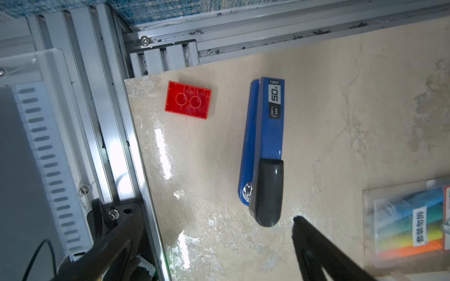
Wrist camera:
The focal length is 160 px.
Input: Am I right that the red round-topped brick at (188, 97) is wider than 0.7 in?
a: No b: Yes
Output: b
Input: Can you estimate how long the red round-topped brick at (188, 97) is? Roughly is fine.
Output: 2 in
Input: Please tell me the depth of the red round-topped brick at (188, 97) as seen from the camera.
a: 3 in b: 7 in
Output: b
